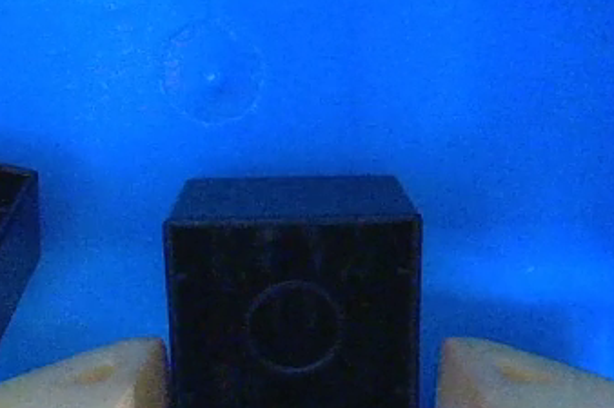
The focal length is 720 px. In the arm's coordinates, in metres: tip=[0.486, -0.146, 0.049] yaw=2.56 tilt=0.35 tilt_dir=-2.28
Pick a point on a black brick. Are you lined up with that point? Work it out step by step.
Black brick: at (295, 294)
Going straight down, the gripper lands at: (302, 376)
Offset right in the image ≈ -0.001 m
Offset up in the image ≈ 0.012 m
Image right, in the arm's axes = (cos(yaw), sin(yaw)) = (cos(2.56), sin(2.56)) = (-0.836, 0.549)
Image up, in the arm's axes = (-sin(yaw), cos(yaw)) = (-0.549, -0.836)
Move = offset right · image right + offset up · image up = -0.001 · (-0.836, 0.549) + 0.012 · (-0.549, -0.836) = (-0.006, -0.011) m
New position = tip + move = (0.486, -0.146) + (-0.006, -0.011) = (0.480, -0.157) m
Length of the move = √((-0.006)² + (-0.011)²) = 0.013 m
Lined up (within 0.02 m)? 0.013 < 0.02, so yes
